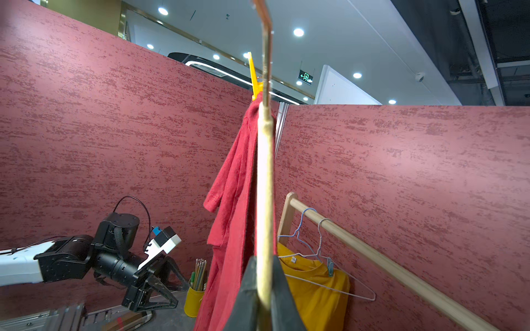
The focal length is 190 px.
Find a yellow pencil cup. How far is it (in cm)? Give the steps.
Pixel: (194, 297)
Edge pixels: (188, 315), (196, 291)
Apparent size = sqrt((196 - 188)^2 + (315 - 291)^2) = 25 px
Actual size: about 10.8 cm
Distance from the camera = focal length * actual size / apparent size = 190 * 10.8 / 25 = 82.1 cm
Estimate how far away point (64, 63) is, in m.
0.549
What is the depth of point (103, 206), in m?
0.681
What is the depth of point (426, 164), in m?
0.499
